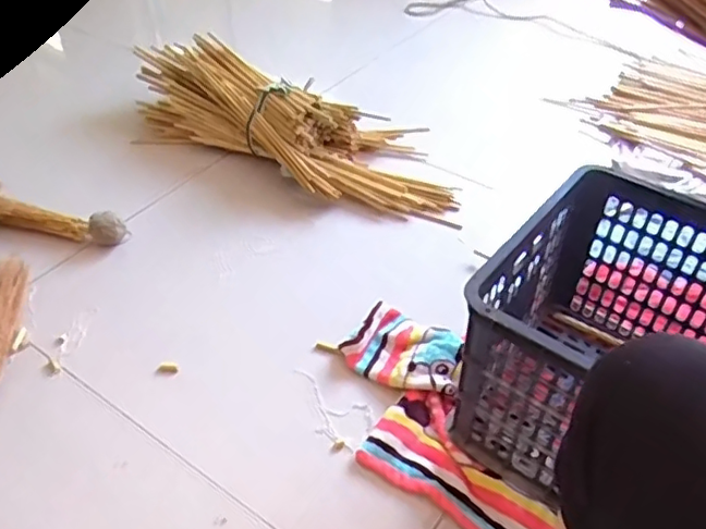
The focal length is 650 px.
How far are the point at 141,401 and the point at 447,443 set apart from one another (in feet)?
1.448

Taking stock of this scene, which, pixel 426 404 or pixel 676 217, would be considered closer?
pixel 676 217

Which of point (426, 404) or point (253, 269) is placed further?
point (253, 269)

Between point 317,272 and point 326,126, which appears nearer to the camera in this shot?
point 317,272

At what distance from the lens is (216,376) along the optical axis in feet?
3.199

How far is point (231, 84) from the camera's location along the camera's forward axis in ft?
4.268

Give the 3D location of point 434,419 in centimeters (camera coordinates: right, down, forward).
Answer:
(11.2, 21.4, 89.2)

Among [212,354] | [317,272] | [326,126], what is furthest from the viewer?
[326,126]

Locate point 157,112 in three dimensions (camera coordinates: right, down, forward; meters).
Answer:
(-0.412, -0.320, 1.360)

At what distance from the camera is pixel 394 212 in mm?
1208

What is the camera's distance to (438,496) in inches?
32.45

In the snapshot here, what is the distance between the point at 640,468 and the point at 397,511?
1.538 feet

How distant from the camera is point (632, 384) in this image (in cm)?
39.8

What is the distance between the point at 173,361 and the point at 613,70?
45.58 inches

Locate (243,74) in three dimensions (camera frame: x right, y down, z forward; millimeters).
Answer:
(-222, -385, 1310)

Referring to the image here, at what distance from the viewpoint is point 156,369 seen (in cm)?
97.5

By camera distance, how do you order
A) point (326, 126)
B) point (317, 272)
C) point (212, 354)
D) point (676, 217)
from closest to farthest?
point (676, 217), point (212, 354), point (317, 272), point (326, 126)

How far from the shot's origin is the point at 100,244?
116.2 cm

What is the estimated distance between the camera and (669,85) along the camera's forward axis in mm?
1409

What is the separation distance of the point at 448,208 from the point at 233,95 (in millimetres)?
484

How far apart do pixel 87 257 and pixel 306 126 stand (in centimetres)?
46.7

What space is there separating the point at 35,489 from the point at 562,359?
665mm

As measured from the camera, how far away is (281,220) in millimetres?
1216
